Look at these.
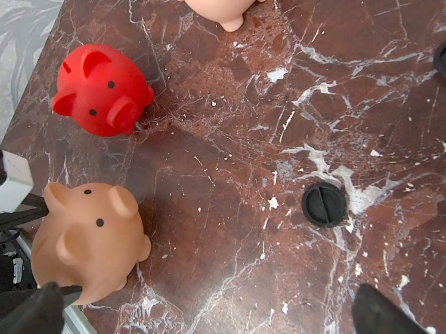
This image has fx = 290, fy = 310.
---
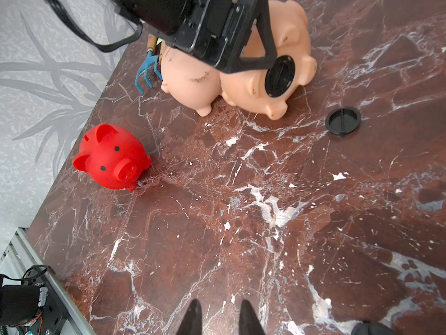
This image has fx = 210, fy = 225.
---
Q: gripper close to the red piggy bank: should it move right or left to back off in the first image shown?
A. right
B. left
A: A. right
